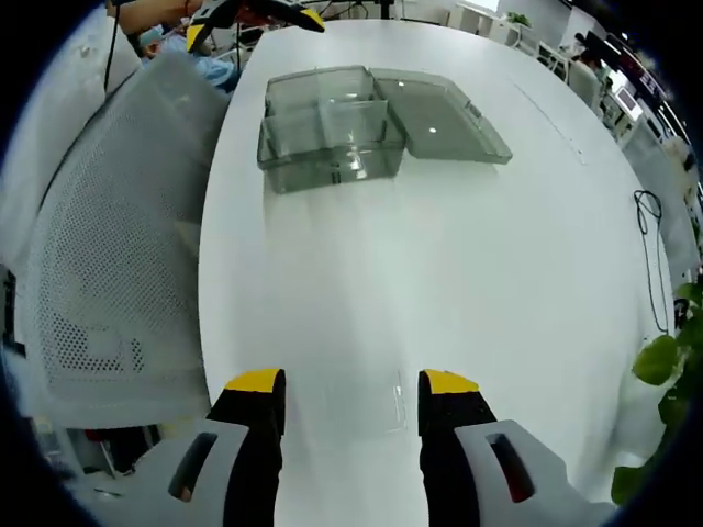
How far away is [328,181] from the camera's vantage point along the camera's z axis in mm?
185

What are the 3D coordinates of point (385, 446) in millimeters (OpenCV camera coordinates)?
(23, 128, 130)

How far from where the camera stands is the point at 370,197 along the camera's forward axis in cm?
18.9

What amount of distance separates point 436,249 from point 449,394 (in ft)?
0.395

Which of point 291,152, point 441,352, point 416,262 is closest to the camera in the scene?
point 441,352

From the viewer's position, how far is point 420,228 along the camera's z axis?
17.9 centimetres

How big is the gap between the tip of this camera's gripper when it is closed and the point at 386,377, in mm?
31

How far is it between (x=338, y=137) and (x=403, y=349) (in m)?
0.193

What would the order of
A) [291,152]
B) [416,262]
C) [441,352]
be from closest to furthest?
[441,352]
[416,262]
[291,152]

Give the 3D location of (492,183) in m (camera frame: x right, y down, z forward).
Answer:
(0.143, -0.087, 0.195)

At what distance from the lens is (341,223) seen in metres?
0.181

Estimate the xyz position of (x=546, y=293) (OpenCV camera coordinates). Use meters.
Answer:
(0.181, 0.024, 0.160)

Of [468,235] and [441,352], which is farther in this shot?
[468,235]

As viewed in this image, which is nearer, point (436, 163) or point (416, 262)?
point (416, 262)

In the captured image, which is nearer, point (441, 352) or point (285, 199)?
point (441, 352)

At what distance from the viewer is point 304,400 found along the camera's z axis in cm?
14.2

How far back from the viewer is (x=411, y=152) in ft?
0.533

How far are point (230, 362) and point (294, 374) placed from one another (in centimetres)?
5.3

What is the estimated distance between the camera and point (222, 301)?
6.42 inches

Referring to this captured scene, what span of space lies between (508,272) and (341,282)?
141 millimetres

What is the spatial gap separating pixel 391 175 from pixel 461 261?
9.5cm

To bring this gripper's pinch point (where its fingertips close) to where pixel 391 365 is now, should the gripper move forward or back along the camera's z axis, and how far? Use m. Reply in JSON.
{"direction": "forward", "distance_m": 0.023}

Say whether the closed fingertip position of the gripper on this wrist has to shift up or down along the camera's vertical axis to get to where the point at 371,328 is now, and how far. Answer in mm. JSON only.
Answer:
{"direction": "up", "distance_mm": 20}

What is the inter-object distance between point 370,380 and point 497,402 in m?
0.107

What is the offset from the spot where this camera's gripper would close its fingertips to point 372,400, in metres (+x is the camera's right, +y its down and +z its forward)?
(0.010, 0.029, 0.016)

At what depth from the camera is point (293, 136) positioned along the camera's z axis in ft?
0.600

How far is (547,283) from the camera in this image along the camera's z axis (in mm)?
163
